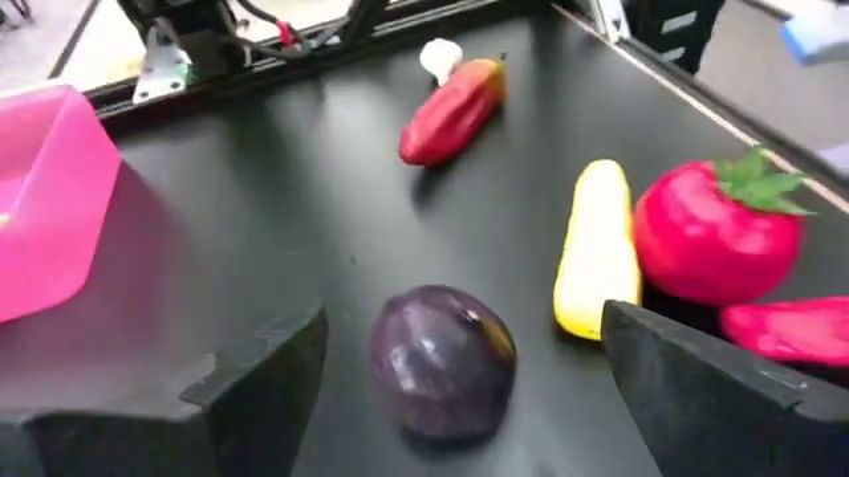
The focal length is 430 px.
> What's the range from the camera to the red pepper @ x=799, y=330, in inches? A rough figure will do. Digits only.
7
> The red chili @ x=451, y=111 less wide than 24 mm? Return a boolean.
False
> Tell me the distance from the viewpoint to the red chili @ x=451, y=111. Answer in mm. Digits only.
323
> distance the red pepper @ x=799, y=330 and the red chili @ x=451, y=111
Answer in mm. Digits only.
241
